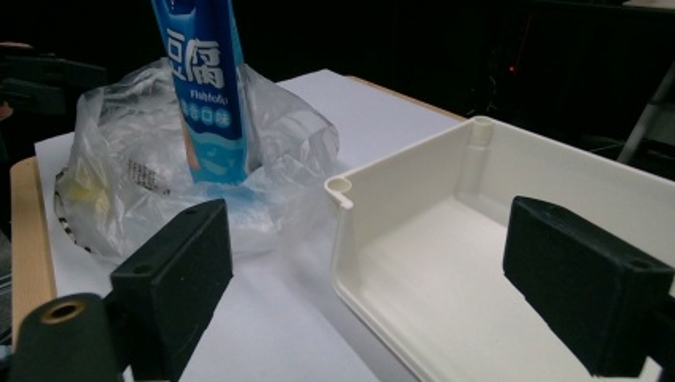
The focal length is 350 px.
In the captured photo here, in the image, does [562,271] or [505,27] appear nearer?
[562,271]

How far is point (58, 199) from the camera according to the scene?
0.304m

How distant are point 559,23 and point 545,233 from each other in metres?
2.052

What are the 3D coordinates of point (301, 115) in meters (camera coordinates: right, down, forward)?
(-0.035, -0.075, 0.344)

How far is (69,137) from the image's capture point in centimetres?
47.6

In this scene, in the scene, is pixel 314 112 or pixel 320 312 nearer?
pixel 320 312

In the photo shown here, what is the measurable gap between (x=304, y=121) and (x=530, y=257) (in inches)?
11.02

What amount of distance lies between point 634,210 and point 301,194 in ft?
0.822

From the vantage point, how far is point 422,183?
1.029 feet

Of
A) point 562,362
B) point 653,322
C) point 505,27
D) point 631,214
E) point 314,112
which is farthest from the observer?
point 505,27

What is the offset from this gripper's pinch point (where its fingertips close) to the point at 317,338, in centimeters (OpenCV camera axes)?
(-2.2, 9.3, 12.1)

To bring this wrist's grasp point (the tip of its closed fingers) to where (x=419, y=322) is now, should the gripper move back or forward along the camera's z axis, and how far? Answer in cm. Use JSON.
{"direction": "forward", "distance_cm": 12.9}

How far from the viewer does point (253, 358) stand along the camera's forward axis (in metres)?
0.222

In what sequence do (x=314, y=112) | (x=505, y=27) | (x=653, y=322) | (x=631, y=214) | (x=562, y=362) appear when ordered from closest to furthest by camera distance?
(x=653, y=322) < (x=562, y=362) < (x=631, y=214) < (x=314, y=112) < (x=505, y=27)

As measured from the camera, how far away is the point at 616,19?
0.890 m

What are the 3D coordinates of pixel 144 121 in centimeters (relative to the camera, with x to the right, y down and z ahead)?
(-23.2, -8.3, 41.5)

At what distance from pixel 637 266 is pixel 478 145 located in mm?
285

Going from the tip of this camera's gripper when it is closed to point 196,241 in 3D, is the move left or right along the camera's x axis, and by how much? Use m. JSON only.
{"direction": "left", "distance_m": 0.039}

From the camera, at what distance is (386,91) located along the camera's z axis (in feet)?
2.114

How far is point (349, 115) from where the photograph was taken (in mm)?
538

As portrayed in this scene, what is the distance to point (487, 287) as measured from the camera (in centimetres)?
26.5

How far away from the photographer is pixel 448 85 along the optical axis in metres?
1.655

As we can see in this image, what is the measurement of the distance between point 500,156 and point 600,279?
28.1 centimetres

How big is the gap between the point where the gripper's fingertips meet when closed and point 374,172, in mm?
156

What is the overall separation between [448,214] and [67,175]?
13.55 inches

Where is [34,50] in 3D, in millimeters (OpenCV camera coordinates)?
(-317, -147, 361)

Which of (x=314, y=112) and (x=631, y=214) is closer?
(x=631, y=214)
